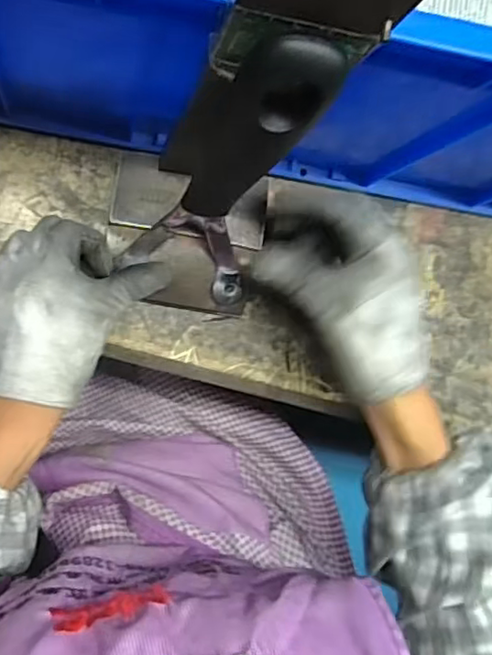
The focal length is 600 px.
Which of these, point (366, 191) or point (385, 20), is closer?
point (385, 20)

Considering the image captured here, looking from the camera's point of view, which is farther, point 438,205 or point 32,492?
point 438,205

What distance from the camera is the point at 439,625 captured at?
386 mm

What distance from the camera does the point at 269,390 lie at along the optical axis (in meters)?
0.426

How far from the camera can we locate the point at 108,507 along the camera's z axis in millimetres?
449

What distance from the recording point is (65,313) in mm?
331

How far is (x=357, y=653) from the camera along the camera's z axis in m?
0.274

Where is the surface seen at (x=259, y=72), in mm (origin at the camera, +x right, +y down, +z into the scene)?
(4, -85, 200)

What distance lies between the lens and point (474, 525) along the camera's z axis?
0.375 m

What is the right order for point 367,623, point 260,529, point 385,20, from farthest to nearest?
1. point 260,529
2. point 367,623
3. point 385,20

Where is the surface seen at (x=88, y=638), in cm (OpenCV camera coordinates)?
(-6.9, 13.3, 25.9)

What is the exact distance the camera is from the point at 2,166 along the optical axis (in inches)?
14.88

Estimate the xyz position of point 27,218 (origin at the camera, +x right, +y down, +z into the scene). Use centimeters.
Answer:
(-14.6, -7.3, 38.0)

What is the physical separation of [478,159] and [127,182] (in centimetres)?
26.9

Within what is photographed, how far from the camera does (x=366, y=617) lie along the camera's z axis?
29.8cm

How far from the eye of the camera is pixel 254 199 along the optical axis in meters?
0.389

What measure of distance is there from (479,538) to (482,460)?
44mm

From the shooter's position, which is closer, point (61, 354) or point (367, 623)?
point (367, 623)

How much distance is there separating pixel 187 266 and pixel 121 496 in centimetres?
17.8

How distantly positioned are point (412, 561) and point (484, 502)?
56mm

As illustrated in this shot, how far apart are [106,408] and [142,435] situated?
0.045 meters

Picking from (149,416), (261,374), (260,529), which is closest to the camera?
(261,374)

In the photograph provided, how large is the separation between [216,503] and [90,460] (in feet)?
0.352
